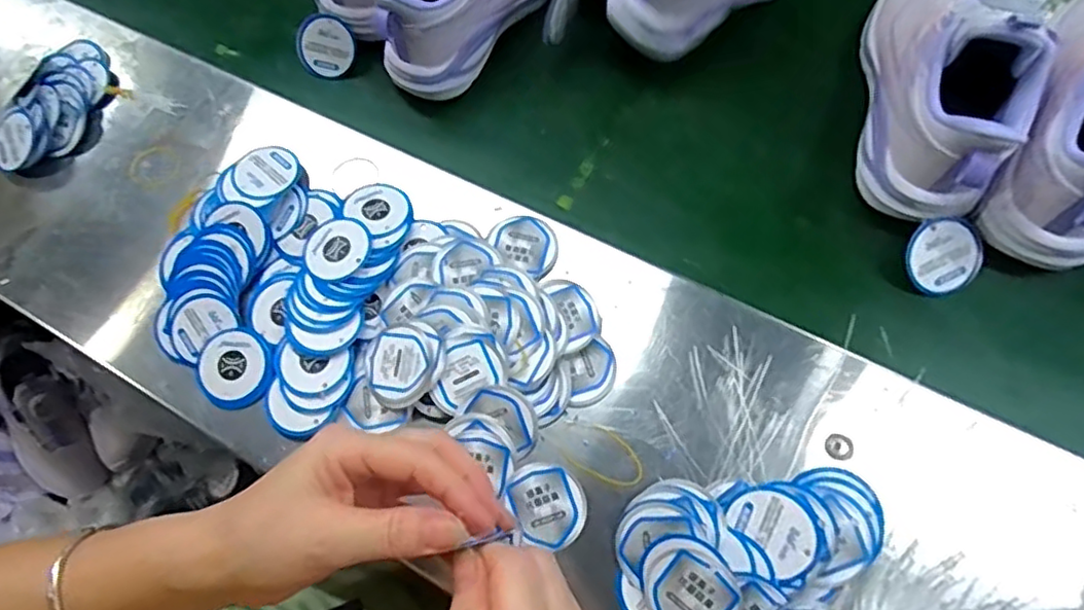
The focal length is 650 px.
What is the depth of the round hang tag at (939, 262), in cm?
41.9
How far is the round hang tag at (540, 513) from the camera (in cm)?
38.3
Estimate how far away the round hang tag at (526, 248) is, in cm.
44.1
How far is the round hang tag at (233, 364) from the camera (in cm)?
43.4
